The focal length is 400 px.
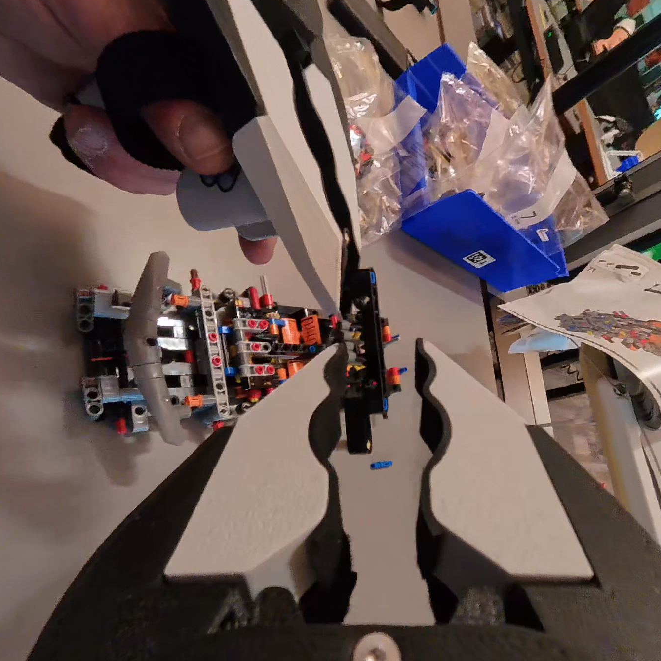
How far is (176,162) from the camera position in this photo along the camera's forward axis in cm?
16.6

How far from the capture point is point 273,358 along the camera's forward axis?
11.65 inches

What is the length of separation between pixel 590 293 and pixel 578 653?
434 millimetres

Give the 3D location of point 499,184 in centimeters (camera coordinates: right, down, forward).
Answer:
(21.0, -17.2, 48.7)

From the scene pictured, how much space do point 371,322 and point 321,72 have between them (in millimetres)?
113

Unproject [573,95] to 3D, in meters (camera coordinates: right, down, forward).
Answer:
(0.552, -0.515, 0.900)

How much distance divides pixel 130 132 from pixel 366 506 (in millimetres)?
294

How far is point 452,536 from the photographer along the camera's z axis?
0.204ft

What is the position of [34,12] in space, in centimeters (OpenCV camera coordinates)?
(-9.3, -10.1, 16.0)

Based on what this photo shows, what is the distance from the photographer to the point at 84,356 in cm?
24.6

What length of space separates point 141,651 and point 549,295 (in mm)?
448

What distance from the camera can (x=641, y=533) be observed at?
0.058 meters

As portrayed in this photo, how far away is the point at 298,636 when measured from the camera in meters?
0.047

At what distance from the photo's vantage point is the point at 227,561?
0.062 meters

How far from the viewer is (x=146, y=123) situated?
0.153 m

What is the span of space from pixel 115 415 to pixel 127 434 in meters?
0.015

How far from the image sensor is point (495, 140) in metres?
0.581
